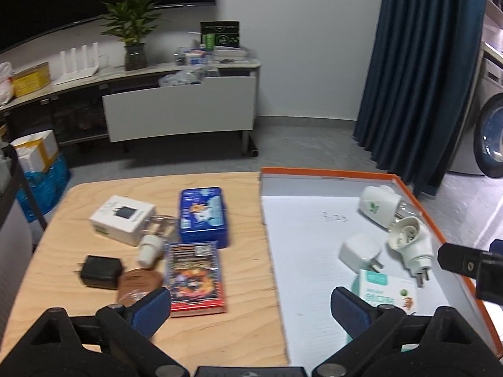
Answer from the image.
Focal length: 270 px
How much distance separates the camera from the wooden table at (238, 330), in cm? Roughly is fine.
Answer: 25 cm from the camera.
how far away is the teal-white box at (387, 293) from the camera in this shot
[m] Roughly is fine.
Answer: 0.25 m or so.
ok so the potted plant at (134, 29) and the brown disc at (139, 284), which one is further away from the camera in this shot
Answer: The potted plant is more distant.
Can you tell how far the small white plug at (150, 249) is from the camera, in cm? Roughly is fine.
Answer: Its depth is about 29 cm.
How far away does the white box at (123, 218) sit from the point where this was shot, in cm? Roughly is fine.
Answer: The depth is 32 cm.
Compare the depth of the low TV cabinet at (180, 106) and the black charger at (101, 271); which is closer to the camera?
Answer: Closer: the black charger
